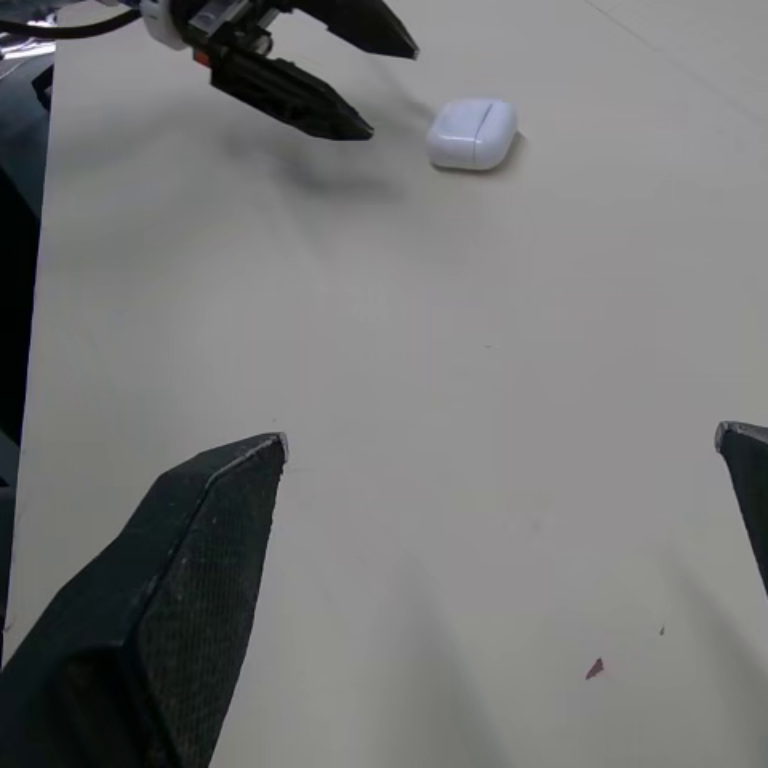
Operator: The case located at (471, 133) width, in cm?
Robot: About 4.6 centimeters.
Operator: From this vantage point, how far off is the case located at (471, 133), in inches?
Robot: About 12.5 inches.
